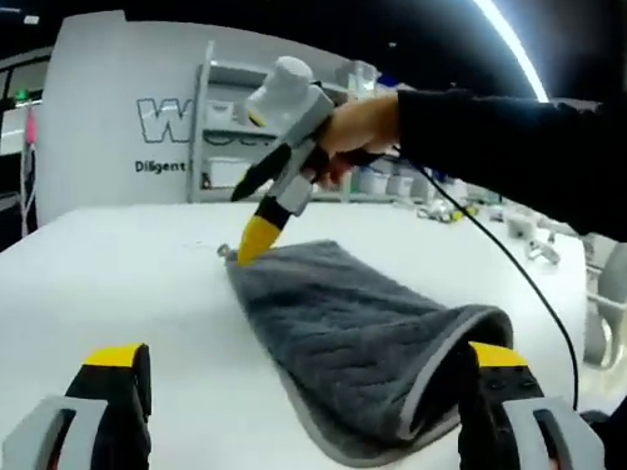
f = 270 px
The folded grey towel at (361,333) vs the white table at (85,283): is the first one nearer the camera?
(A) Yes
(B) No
A
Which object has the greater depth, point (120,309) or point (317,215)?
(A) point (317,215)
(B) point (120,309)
A
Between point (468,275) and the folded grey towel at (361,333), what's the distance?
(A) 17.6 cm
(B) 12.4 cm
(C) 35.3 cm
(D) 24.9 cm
C
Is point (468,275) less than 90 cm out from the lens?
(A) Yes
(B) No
A
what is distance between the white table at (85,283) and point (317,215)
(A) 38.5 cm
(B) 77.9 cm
B
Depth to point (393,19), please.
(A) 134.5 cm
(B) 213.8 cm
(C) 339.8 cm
B
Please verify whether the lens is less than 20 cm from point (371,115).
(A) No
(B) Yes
A
